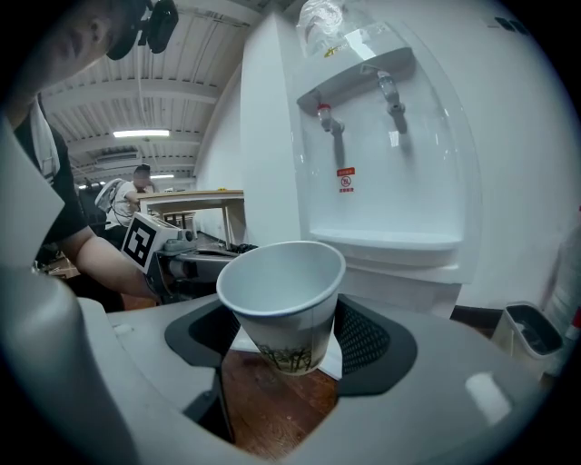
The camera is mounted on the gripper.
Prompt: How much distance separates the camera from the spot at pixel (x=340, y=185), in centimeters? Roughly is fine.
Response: That's 25 cm.

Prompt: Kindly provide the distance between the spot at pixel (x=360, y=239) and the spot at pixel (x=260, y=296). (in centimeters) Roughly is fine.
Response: About 15 cm, straight-line.

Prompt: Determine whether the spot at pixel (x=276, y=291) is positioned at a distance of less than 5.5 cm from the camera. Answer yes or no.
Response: No.

